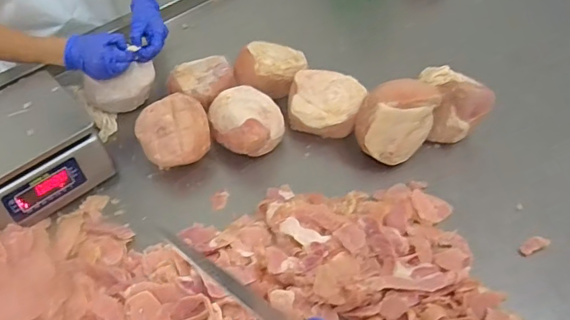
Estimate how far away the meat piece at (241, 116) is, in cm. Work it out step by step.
Endpoints: (208, 121), (284, 121)
True size: about 13.1 cm
Size in the image = 284 - 208 = 76 px
Focal length: about 490 px
Distance from the camera = focal length * true size / size in the image = 490 * 13.1 / 76 = 84.5 cm
